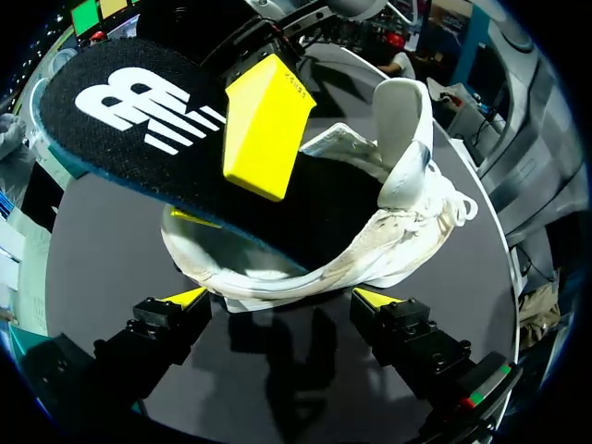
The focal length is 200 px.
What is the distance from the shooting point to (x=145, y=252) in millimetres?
193

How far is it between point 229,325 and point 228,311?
0.55 inches

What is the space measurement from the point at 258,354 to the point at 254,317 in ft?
0.124

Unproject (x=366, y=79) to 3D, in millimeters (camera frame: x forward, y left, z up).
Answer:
(407, -214, 396)

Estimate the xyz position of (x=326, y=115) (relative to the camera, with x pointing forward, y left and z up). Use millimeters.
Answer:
(304, -65, 187)

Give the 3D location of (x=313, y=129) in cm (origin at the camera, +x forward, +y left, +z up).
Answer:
(28.3, -3.7, 14.4)

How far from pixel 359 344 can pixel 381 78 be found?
2.141ft

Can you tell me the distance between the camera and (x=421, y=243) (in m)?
0.139

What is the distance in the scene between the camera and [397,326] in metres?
0.063

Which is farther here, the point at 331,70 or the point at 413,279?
the point at 331,70

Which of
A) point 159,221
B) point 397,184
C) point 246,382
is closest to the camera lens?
point 397,184

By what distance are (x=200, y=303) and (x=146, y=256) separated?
6.27 inches

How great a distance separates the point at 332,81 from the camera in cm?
37.9

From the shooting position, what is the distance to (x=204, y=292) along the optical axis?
101 mm

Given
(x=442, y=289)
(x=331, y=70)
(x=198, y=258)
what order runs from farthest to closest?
1. (x=331, y=70)
2. (x=442, y=289)
3. (x=198, y=258)

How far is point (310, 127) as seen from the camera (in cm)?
28.6

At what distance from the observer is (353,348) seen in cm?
15.3

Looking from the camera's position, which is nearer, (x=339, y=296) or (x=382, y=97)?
(x=382, y=97)

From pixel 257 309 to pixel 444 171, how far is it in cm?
35.7

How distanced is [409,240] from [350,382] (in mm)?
146

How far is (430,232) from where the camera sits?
0.463ft

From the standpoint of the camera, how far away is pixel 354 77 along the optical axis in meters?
0.405
